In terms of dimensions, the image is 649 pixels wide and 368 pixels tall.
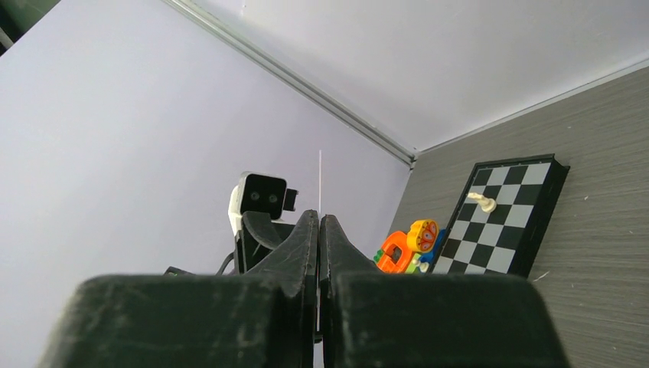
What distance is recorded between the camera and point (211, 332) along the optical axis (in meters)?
0.031

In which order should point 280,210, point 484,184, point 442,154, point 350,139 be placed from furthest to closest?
point 350,139, point 442,154, point 484,184, point 280,210

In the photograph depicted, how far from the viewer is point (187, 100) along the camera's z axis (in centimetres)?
80.0

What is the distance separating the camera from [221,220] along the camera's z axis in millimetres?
780

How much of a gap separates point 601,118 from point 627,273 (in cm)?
24.8

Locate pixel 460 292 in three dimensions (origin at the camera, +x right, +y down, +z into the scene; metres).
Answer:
(0.014, 0.011, 0.034)

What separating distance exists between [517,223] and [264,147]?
1.957 feet

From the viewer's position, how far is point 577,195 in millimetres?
463

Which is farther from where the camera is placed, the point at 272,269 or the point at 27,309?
the point at 27,309

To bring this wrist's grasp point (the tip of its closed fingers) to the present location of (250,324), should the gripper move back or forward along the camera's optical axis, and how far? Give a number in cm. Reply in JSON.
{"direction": "back", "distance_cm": 11.7}

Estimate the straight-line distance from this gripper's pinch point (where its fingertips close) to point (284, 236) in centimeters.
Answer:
13.8

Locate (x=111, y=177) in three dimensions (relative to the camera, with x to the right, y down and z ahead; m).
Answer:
(-0.465, -0.017, 0.710)

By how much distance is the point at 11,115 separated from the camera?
26.19 inches

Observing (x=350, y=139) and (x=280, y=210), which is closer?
(x=280, y=210)

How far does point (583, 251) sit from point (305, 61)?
0.701m

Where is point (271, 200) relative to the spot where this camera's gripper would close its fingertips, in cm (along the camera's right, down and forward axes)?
(-5.0, -0.2, 17.1)

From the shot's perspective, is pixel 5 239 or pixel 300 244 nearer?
pixel 300 244

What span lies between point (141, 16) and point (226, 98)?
0.905 feet

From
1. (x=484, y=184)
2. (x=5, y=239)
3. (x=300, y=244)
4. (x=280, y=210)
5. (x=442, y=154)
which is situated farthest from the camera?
(x=442, y=154)

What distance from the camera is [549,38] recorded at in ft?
1.697

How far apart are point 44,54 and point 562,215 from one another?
1025 millimetres

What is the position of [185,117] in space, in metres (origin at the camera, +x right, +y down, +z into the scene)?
(-0.338, -0.162, 0.791)

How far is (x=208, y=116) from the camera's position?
0.813 m

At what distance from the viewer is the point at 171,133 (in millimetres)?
773

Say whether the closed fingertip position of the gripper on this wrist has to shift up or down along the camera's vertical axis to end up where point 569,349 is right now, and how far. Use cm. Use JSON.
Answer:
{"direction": "down", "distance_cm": 17.0}

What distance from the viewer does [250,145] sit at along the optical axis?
2.757 feet

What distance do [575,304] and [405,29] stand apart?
0.520 metres
